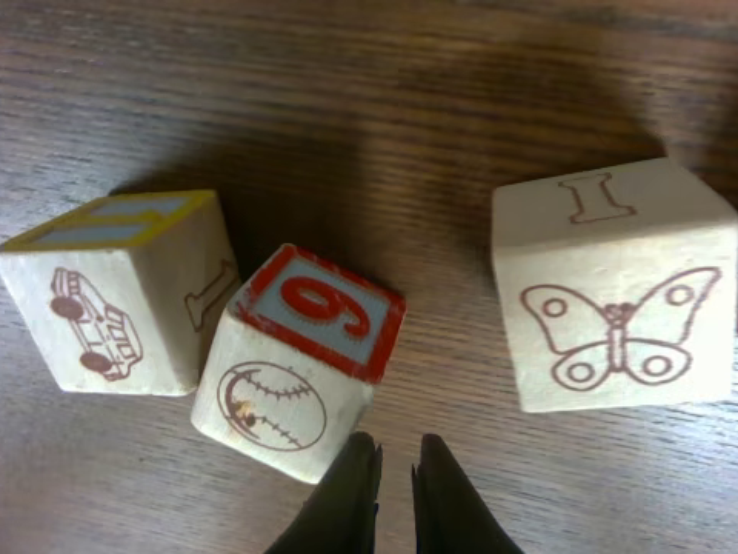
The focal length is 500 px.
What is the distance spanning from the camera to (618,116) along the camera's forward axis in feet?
0.271

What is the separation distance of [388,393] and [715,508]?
0.085 meters

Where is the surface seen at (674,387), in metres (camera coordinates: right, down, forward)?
(0.044, 0.016, 0.069)

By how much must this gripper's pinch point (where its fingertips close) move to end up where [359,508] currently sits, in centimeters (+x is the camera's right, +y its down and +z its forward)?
(-0.6, -0.3, -2.7)

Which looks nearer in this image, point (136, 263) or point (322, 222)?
point (136, 263)

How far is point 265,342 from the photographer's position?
0.275 ft

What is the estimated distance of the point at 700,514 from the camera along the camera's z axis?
0.119 meters

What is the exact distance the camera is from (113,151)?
108 millimetres

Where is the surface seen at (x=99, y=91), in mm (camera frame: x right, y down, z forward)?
(-54, -37, 103)

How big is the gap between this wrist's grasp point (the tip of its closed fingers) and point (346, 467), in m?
0.020

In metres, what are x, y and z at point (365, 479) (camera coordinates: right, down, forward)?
(0.000, 0.030, 0.075)

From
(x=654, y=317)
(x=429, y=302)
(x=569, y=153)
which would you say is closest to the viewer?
(x=654, y=317)

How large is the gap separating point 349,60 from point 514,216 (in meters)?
0.041

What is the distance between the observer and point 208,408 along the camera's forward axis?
9.3cm

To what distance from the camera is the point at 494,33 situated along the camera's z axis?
0.081m

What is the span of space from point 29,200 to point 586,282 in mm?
122

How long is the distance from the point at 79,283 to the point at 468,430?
0.090 meters

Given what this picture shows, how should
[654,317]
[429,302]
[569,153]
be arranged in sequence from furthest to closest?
[429,302], [569,153], [654,317]

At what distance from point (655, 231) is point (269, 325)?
6.0 cm

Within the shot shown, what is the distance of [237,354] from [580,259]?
5.7 centimetres

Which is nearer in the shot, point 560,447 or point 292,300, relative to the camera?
point 292,300

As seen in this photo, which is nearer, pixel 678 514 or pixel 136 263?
pixel 136 263

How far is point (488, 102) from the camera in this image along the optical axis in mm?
87

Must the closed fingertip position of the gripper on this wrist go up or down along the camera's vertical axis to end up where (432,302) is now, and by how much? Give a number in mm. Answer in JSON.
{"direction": "up", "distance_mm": 29}

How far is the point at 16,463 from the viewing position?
173mm

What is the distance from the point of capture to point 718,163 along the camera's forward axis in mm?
82

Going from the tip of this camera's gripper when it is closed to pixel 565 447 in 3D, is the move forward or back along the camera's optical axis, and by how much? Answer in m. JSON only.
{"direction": "forward", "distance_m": 0.023}
